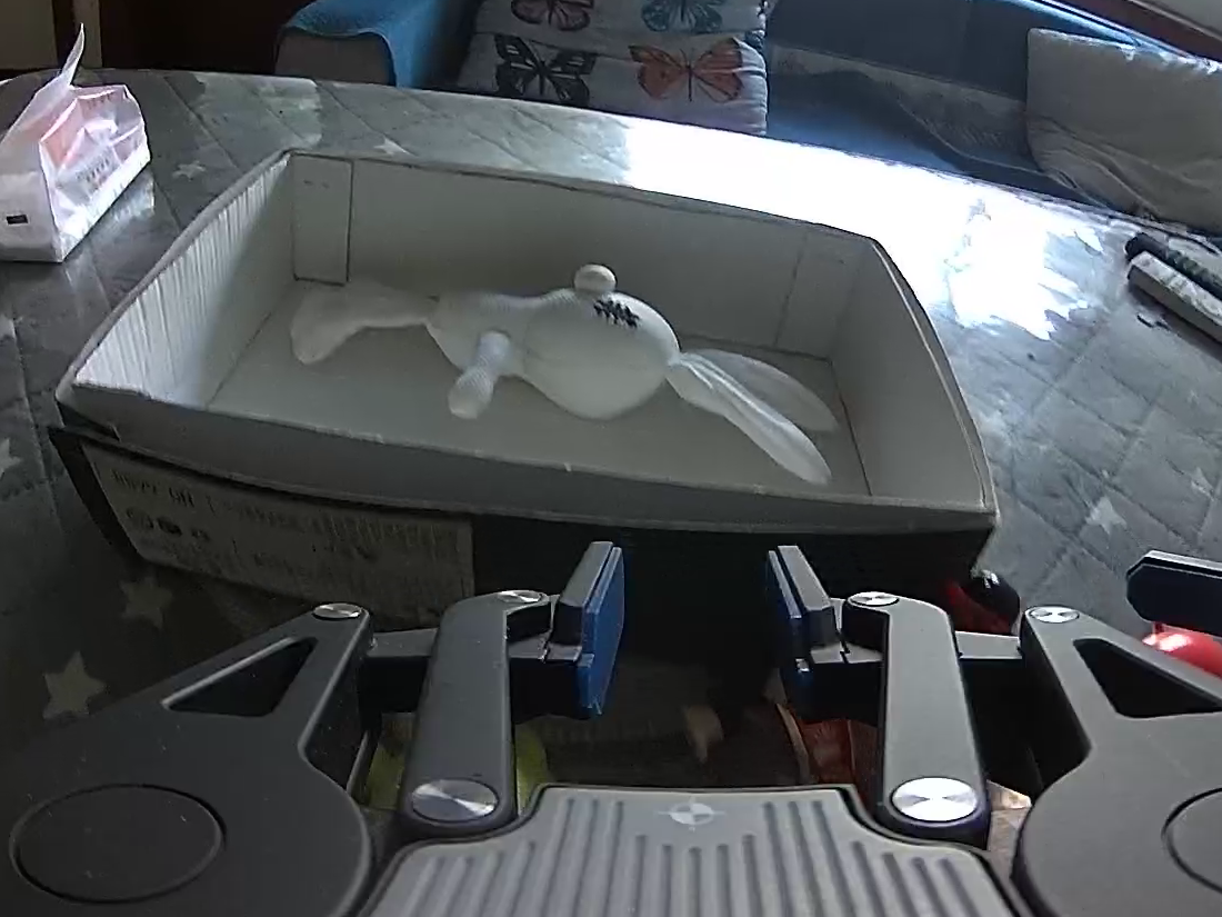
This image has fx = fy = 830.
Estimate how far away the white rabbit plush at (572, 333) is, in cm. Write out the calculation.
Actual size ≈ 5.4 cm
Edge pixels: (559, 405), (585, 266)
Size in pixels = √((585 − 559)² + (405 − 266)²) = 141 px
Distance from the camera = focal length × actual size / size in pixels = 830 × 5.4 / 141 = 31.8 cm
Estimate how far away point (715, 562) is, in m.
0.21
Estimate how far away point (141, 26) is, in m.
1.90
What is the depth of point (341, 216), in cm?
34.9
